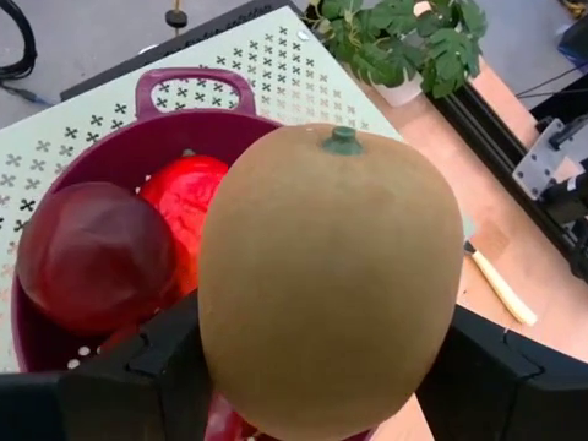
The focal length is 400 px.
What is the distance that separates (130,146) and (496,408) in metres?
0.147

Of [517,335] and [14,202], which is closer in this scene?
[517,335]

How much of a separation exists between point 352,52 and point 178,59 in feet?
0.904

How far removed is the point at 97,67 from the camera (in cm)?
130.9

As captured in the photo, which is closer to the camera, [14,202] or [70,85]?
[14,202]

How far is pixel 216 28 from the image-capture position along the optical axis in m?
0.838

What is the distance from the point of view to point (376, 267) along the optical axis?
6.7cm

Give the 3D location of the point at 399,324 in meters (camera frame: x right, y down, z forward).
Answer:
(0.018, 0.018, 0.070)

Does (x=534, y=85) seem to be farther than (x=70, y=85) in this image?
Yes

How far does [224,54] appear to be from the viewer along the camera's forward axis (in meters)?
0.273

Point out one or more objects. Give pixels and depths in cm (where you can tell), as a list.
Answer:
- brighter red fruit (189,202): 15.4 cm
- brown-green oval fruit (328,276): 6.7 cm
- dark red ball (96,257): 10.8 cm
- purple bowl (181,104)

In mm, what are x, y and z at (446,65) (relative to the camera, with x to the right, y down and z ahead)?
(168, -171, 448)

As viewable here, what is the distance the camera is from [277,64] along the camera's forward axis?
0.289 metres

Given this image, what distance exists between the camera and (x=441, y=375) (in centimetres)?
8.1

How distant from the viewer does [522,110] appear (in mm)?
681

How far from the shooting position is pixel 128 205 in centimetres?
11.8

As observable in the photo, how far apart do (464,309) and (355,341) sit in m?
0.031

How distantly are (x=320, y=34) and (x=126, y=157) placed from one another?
419 millimetres
